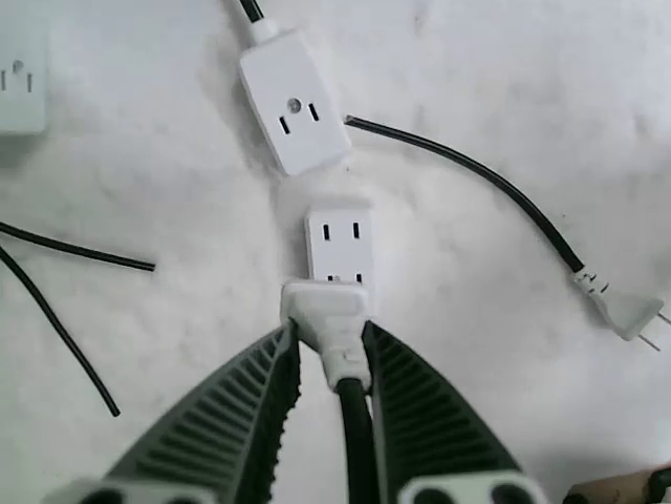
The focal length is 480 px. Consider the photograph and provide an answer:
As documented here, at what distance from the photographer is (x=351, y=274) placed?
0.206 meters

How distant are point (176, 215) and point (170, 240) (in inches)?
0.48

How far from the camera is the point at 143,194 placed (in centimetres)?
20.5

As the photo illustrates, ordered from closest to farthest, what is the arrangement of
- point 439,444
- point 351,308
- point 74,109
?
point 439,444, point 351,308, point 74,109

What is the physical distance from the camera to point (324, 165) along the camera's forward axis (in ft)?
0.623

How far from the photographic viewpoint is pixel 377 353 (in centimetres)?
11.5

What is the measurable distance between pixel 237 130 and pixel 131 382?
136 mm

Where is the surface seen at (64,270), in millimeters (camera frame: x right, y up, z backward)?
(-119, -11, -216)

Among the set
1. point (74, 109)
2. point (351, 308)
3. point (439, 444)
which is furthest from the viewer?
point (74, 109)

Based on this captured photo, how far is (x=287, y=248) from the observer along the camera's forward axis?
21.3 centimetres

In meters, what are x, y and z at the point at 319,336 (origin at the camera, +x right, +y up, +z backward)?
(-0.002, -0.023, -0.124)

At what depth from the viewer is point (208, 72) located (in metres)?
0.191

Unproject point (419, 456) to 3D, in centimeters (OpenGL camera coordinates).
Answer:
(1.6, -3.6, -8.3)

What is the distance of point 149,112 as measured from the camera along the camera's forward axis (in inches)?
7.68

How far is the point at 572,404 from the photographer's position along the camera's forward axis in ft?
0.805

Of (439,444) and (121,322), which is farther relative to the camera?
(121,322)

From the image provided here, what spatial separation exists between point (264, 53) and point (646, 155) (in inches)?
6.62

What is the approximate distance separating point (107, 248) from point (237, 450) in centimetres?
15.6

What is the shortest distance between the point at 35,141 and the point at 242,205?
0.087m

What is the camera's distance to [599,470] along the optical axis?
0.260m

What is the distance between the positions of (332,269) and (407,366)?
98 mm
